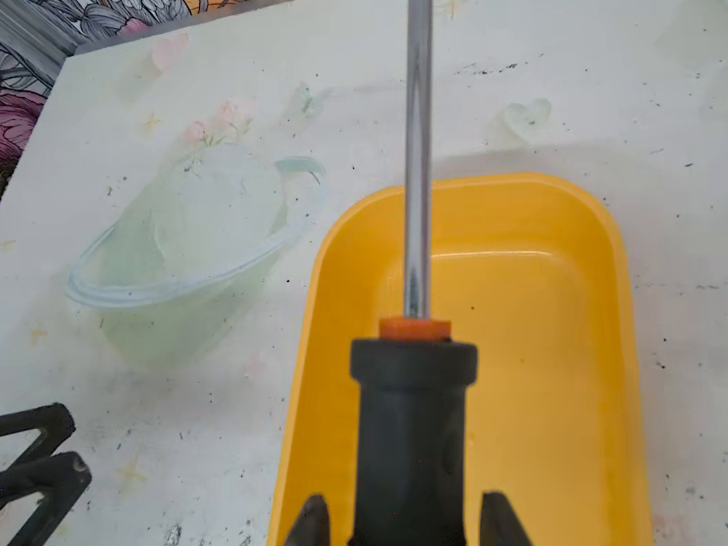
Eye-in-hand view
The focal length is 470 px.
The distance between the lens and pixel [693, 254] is 0.246 meters.
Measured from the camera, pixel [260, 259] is 0.383 meters away.
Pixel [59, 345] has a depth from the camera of 0.449 meters.
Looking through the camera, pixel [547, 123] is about 0.311 meters away.
